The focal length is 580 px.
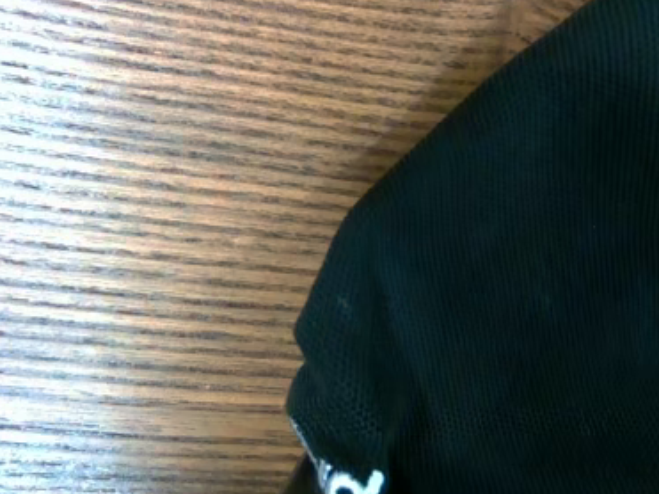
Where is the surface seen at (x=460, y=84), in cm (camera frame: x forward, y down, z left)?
(9.0, -2.5, -2.0)

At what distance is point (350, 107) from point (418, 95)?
1.1 centimetres

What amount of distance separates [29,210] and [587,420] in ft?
0.310

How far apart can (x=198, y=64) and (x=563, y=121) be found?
0.055 meters

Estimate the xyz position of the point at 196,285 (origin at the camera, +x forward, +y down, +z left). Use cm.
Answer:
(9.1, 0.6, 2.1)

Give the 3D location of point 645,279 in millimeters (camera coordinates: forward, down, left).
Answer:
(92, 5, -52)

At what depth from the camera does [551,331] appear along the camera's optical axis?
0.092m

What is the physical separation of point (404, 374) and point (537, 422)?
0.024 meters

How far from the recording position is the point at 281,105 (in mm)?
88

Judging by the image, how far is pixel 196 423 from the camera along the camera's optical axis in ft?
0.311

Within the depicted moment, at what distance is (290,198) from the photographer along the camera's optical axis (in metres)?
0.090

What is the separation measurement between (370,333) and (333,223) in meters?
0.018

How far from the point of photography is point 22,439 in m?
0.092

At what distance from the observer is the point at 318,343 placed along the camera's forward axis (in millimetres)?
89

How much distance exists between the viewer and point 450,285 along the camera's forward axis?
0.090 m

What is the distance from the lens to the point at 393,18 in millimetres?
87

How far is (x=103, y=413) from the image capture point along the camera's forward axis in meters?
0.093

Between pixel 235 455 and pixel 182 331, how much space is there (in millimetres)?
24
